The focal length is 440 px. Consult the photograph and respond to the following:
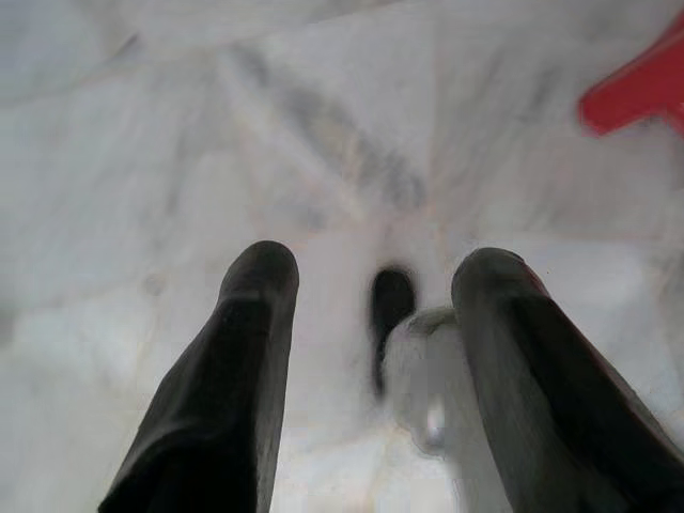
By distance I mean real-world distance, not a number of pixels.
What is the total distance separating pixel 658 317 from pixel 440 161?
0.426 meters

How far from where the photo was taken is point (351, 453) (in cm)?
66.7

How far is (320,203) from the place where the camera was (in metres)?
0.680

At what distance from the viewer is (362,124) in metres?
0.685

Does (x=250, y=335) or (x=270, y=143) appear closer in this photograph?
(x=250, y=335)

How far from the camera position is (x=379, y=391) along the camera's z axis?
2.193 feet

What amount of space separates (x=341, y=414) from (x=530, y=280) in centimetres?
62.9

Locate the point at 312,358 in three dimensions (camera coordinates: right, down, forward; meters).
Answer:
(-0.048, 0.154, 0.669)

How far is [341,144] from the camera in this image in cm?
68.4

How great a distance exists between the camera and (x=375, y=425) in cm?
66.7

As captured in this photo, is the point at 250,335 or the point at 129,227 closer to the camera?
the point at 250,335

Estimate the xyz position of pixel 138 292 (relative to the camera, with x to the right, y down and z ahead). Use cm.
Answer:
(-32.0, 5.3, 67.9)

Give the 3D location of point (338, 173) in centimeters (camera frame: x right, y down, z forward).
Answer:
(-0.9, -13.1, 68.2)

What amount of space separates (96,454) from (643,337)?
877 mm

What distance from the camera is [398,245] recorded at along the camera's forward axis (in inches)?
26.69

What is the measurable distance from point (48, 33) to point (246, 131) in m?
0.449

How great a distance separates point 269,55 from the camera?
27.24 inches

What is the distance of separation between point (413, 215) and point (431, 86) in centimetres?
21.0

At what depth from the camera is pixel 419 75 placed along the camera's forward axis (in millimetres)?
691

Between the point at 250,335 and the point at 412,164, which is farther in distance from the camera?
the point at 412,164

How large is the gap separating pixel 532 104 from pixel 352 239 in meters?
0.371
